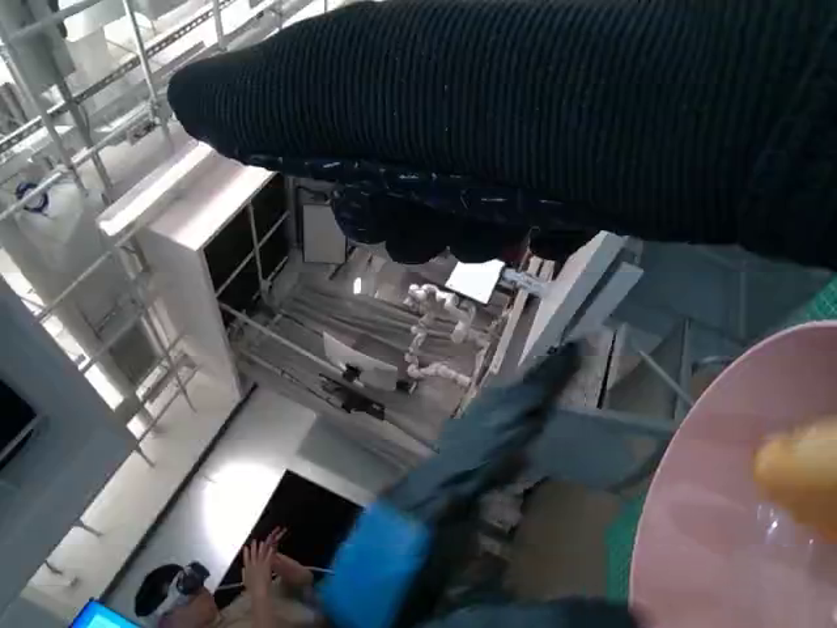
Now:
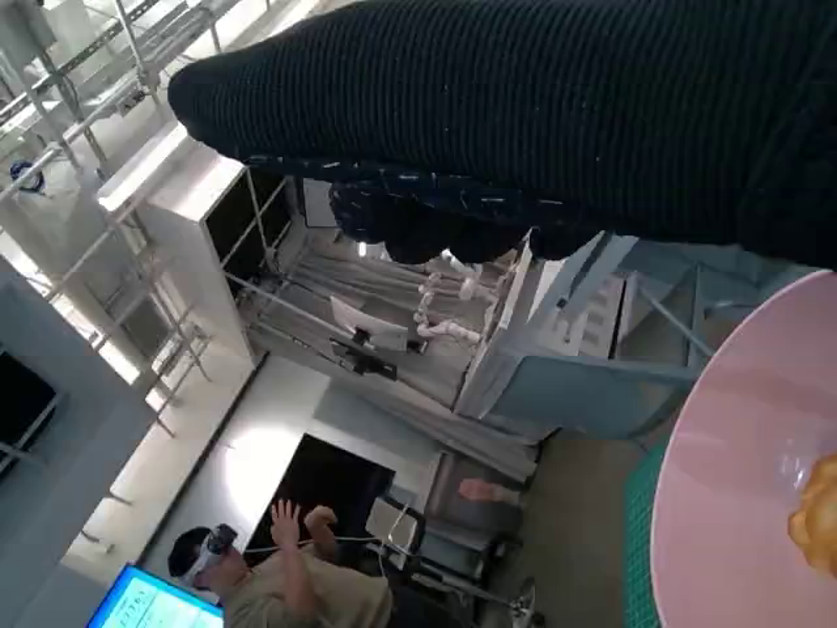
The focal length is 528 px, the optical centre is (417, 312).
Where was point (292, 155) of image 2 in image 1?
on the gripper
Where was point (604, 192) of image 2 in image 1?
on the gripper
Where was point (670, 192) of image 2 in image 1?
on the gripper
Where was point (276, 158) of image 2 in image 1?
on the gripper
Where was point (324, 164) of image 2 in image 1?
on the gripper
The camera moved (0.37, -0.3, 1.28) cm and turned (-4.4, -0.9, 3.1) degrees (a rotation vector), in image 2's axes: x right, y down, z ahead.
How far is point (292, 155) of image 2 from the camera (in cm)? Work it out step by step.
Same point in image 1: it moves with the camera, so can't triangulate
Depth ≈ 8.3 cm
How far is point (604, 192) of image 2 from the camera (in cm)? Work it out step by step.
Same point in image 1: it moves with the camera, so can't triangulate
Depth ≈ 6.7 cm
